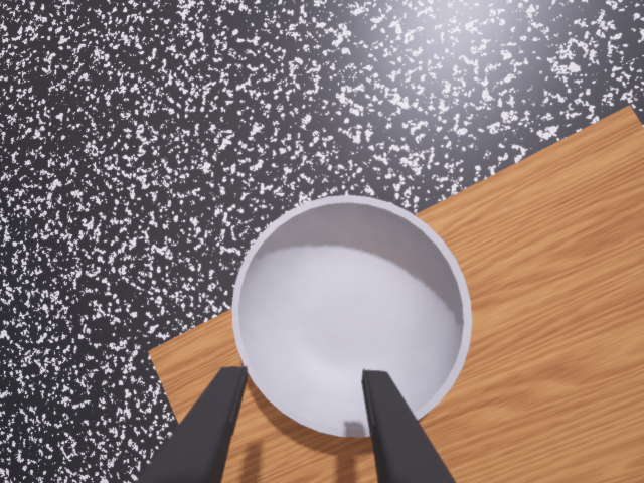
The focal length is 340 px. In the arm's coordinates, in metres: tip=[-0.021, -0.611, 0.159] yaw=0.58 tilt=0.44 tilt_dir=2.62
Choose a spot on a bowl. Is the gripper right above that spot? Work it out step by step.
Bowl: at (350, 311)
Spot straight below the gripper: (334, 327)
Error right in the image ≈ 0.008 m
Error up in the image ≈ 0.009 m
Image right, in the arm's axes = (cos(yaw), sin(yaw)) = (cos(0.58), sin(0.58)) = (0.836, 0.548)
Image up, in the arm's axes = (-sin(yaw), cos(yaw)) = (-0.548, 0.836)
Move = error right × image right + error up × image up = 0.008 × (0.836, 0.548) + 0.009 × (-0.548, 0.836) = (0.002, 0.012) m
New position = tip + move = (-0.021, -0.611) + (0.002, 0.012) = (-0.019, -0.599) m
Distance to move = √(0.002² + 0.012²) = 0.012 m
Lined up (within 0.02 m)? 0.012 < 0.02, so yes
